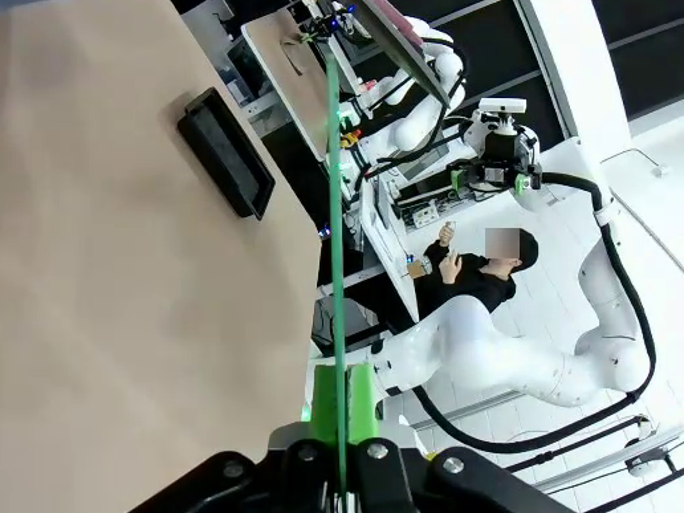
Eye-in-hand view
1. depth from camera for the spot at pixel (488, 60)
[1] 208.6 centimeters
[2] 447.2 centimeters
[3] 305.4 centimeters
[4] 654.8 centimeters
[2] 447.2 centimeters
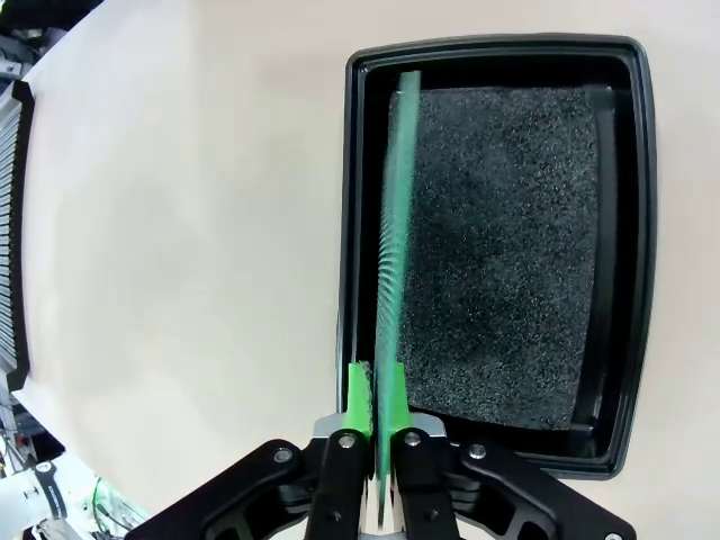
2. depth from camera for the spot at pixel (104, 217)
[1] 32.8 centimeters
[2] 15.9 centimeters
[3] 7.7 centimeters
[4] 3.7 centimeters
[1] 32.8 centimeters
